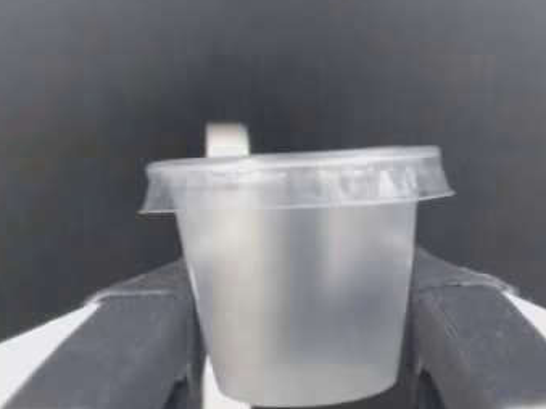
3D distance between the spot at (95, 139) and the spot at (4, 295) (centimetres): 4
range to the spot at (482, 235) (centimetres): 22
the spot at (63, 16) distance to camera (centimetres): 24
